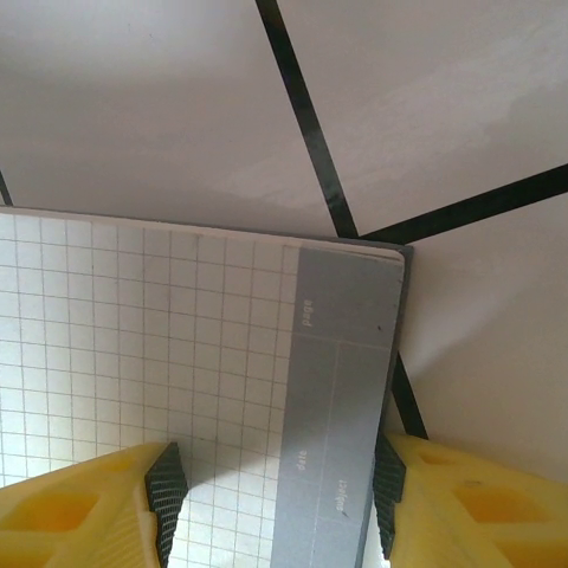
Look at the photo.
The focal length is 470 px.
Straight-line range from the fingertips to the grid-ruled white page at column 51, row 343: 56 millimeters.
